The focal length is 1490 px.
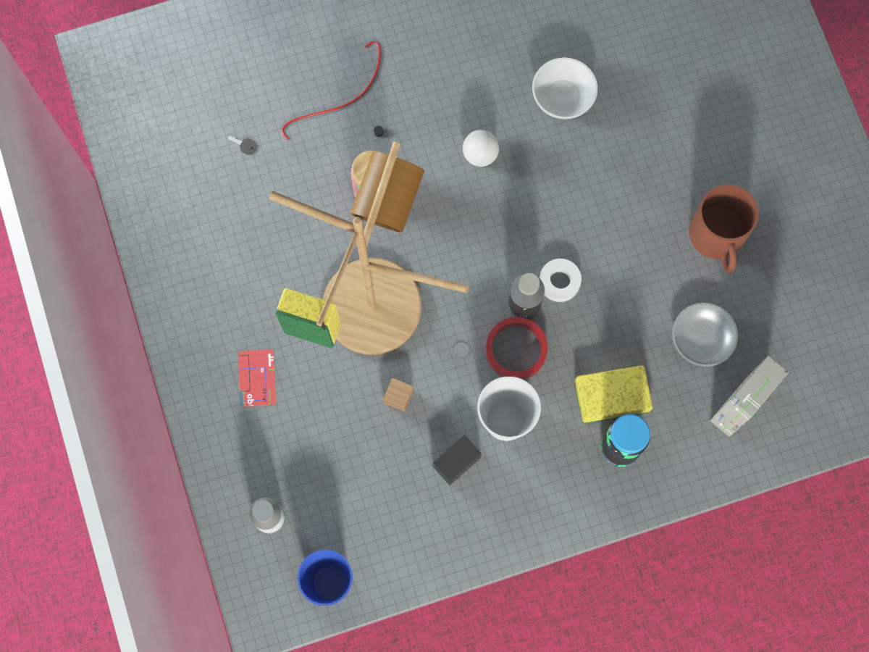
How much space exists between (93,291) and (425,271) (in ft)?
1.982

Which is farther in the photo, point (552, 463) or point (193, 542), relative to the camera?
point (193, 542)

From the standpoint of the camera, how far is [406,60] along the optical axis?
239.5cm

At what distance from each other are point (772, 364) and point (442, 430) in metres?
0.497

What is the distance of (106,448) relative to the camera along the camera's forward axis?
7.057 feet

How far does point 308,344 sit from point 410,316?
0.161 m

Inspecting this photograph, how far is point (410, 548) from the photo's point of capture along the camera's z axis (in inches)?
86.93

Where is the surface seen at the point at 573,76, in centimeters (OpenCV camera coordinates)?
(22.1, -39.8, 237.7)

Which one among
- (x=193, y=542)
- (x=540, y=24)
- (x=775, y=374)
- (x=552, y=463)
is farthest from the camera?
(x=193, y=542)

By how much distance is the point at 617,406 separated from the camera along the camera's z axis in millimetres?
2227

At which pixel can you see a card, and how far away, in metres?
[256,377], 2.270 metres

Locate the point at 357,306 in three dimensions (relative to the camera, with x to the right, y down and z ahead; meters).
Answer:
(-0.118, -0.030, 2.283)

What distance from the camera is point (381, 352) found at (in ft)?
7.441

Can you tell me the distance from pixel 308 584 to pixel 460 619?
741 mm

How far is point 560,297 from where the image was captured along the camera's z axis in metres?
2.280

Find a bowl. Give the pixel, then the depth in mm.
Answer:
(704, 335), 2280 mm

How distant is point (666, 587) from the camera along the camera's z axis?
2.845 meters

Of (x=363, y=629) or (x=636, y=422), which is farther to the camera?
(x=363, y=629)

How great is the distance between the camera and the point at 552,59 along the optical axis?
235.7 centimetres
